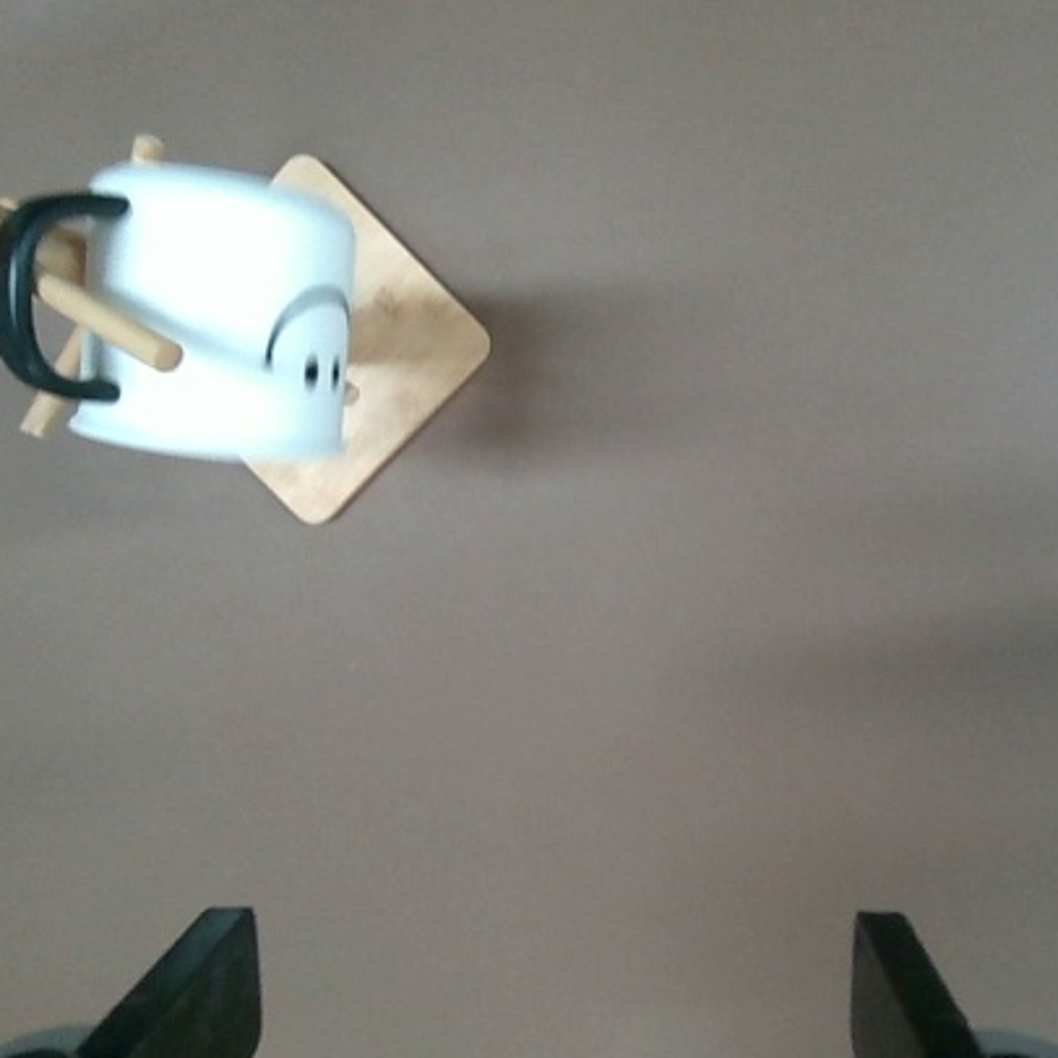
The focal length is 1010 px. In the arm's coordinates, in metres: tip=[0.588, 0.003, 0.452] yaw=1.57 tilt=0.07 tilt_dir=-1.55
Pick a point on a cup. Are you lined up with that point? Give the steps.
Cup: at (209, 314)
Where the gripper would land: (656, 618)
Gap right in the image: about -0.128 m
Gap up in the image: about 0.136 m
Image right, in the arm's axes = (cos(yaw), sin(yaw)) = (cos(1.57), sin(1.57)) = (0.001, 1.000)
Image up, in the arm's axes = (-sin(yaw), cos(yaw)) = (-1.000, 0.001)
Move = gap right * image right + gap up * image up = -0.128 * (0.001, 1.000) + 0.136 * (-1.000, 0.001) = (-0.136, -0.128) m
Goal = tip + move = (0.588, 0.003) + (-0.136, -0.128) = (0.452, -0.125) m
Distance to move = sqrt((-0.136)^2 + (-0.128)^2) = 0.187 m
Lined up (within 0.02 m)? 0.187 >= 0.02, so no
